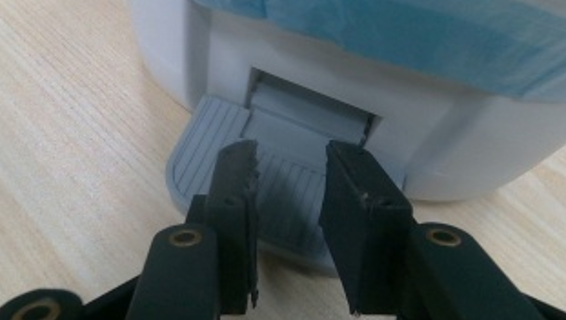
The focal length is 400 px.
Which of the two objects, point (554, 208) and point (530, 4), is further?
point (554, 208)

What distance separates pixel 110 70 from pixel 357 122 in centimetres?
9.9

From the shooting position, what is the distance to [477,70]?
8.1 cm

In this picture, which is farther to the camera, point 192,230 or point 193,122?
point 193,122

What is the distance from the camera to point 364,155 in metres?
0.09

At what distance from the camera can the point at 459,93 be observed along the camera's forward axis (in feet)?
0.32

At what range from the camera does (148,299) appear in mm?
53

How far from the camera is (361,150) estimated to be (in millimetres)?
97

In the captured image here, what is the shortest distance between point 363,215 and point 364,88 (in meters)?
0.05

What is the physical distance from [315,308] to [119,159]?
0.08 metres

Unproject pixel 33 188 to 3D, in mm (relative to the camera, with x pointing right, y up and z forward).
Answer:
(-76, -9, 115)

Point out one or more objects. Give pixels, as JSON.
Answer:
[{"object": "grey pedal", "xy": [221, 142]}]

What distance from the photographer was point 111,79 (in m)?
0.14

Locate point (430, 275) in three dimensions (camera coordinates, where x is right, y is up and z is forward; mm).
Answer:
(22, -18, 63)

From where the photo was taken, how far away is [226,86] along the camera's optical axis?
11.0cm

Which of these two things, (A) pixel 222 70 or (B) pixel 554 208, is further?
(B) pixel 554 208

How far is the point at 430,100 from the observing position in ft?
0.34

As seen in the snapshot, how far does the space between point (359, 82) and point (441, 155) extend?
32mm
